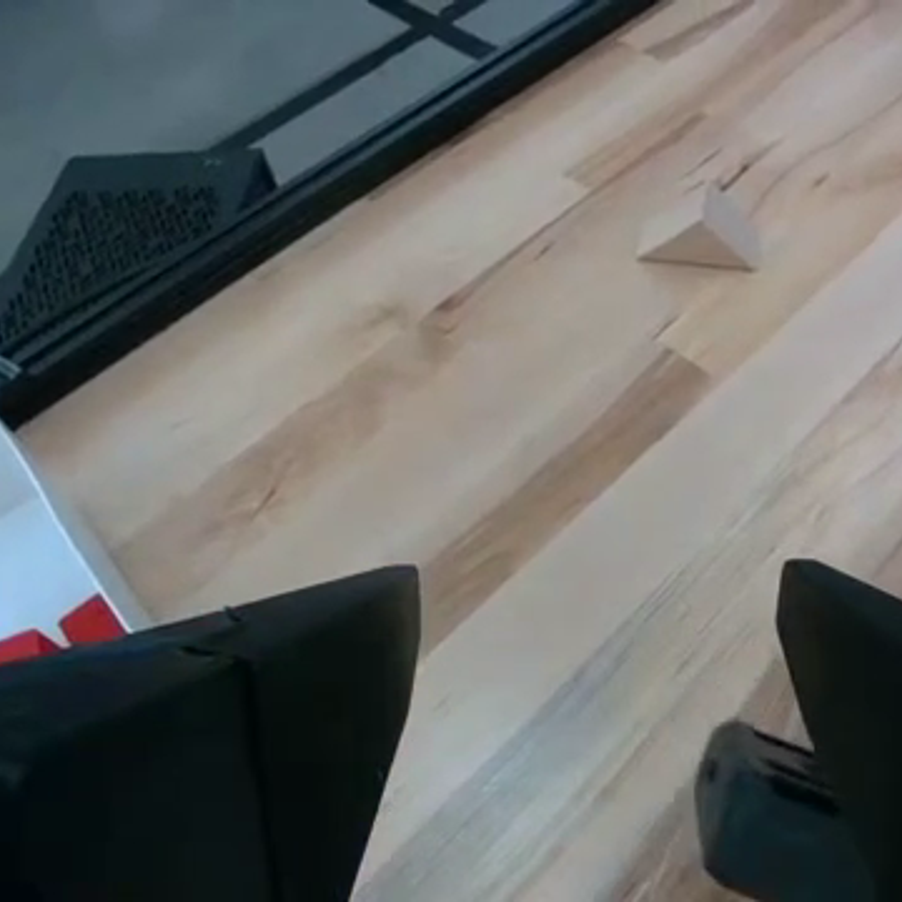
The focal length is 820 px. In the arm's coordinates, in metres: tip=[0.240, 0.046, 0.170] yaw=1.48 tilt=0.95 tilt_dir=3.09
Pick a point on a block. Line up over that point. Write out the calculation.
Block: at (700, 234)
Spot straight below the gripper: (586, 841)
Gap right in the image ≈ 0.065 m
Gap up in the image ≈ 0.258 m
Image right, in the arm's axes = (cos(yaw), sin(yaw)) = (cos(1.48), sin(1.48)) = (0.091, 0.996)
Image up, in the arm's axes = (-sin(yaw), cos(yaw)) = (-0.996, 0.091)
Move = gap right * image right + gap up * image up = 0.065 * (0.091, 0.996) + 0.258 * (-0.996, 0.091) = (-0.251, 0.088) m
Target = tip + move = (0.240, 0.046) + (-0.251, 0.088) = (-0.011, 0.134) m
Length of the move = sqrt((-0.251)^2 + 0.088^2) = 0.266 m
Lined up already (within 0.02 m)? 0.266 >= 0.02, so no
